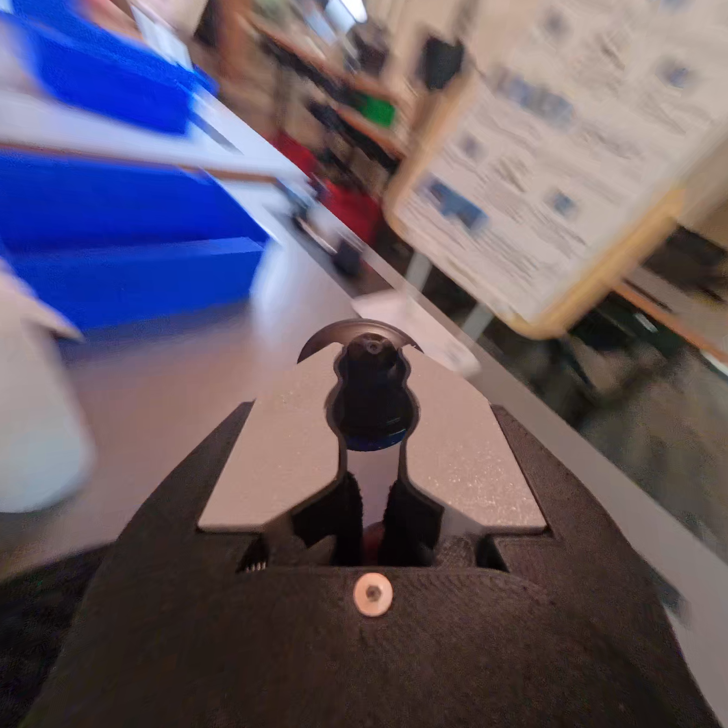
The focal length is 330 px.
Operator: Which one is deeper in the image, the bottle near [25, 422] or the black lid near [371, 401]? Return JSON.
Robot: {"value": "bottle"}
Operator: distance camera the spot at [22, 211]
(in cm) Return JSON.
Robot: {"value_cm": 43}
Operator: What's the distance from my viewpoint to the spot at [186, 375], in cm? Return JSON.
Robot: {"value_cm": 39}
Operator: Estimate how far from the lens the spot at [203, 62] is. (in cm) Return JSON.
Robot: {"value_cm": 402}
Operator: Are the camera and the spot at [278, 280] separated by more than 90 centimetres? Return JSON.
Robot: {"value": false}
